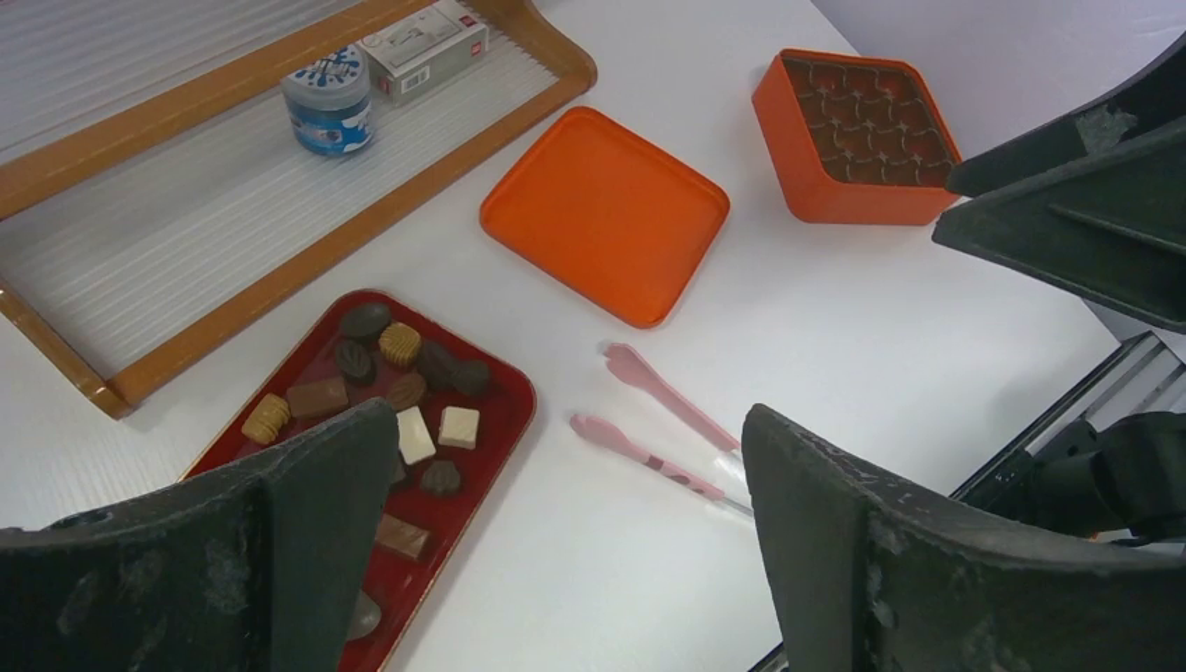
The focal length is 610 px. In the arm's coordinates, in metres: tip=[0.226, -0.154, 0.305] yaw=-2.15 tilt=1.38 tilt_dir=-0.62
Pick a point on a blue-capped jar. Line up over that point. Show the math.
Blue-capped jar: pixel (327, 87)
Spot straight below the gripper: (476, 563)
Gap right in the image ≈ -0.147 m
Gap up in the image ≈ 0.310 m
Image right, in the arm's axes = (cos(yaw), sin(yaw)) = (cos(-2.15), sin(-2.15)) = (-0.547, -0.837)
Image up, in the arm's axes = (-sin(yaw), cos(yaw)) = (0.837, -0.547)
Move = gap right × image right + gap up × image up = -0.147 × (-0.547, -0.837) + 0.310 × (0.837, -0.547) = (0.340, -0.047) m
Goal = tip + move = (0.226, -0.154) + (0.340, -0.047) = (0.566, -0.201) m
Distance to move = √(0.340² + (-0.047)²) = 0.343 m
Lined up before the move (within 0.02 m)? 0.343 ≥ 0.02, so no
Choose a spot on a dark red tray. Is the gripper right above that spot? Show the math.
Dark red tray: pixel (397, 581)
Spot straight below the gripper: (476, 563)
Gap right in the image ≈ -0.048 m
Gap up in the image ≈ -0.014 m
Image right, in the arm's axes = (cos(yaw), sin(yaw)) = (cos(-2.15), sin(-2.15)) = (-0.547, -0.837)
Image up, in the arm's axes = (-sin(yaw), cos(yaw)) = (0.837, -0.547)
Move = gap right × image right + gap up × image up = -0.048 × (-0.547, -0.837) + (-0.014) × (0.837, -0.547) = (0.015, 0.048) m
Goal = tip + move = (0.226, -0.154) + (0.015, 0.048) = (0.241, -0.106) m
Distance to move = √(0.015² + 0.048²) = 0.050 m
Lined up (within 0.02 m)? 0.050 ≥ 0.02, so no
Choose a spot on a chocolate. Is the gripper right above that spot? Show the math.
Chocolate: pixel (319, 398)
Spot straight below the gripper: (476, 563)
Gap right in the image ≈ -0.117 m
Gap up in the image ≈ 0.098 m
Image right, in the arm's axes = (cos(yaw), sin(yaw)) = (cos(-2.15), sin(-2.15)) = (-0.547, -0.837)
Image up, in the arm's axes = (-sin(yaw), cos(yaw)) = (0.837, -0.547)
Move = gap right × image right + gap up × image up = -0.117 × (-0.547, -0.837) + 0.098 × (0.837, -0.547) = (0.146, 0.044) m
Goal = tip + move = (0.226, -0.154) + (0.146, 0.044) = (0.372, -0.110) m
Distance to move = √(0.146² + 0.044²) = 0.152 m
Lined up (within 0.02 m)? 0.152 ≥ 0.02, so no
